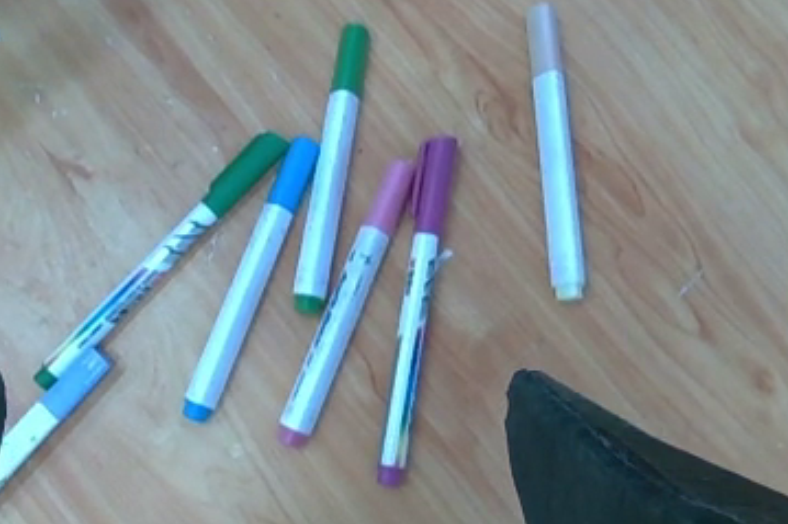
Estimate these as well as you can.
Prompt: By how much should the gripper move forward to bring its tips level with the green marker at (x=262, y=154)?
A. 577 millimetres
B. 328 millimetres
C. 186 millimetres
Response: C. 186 millimetres

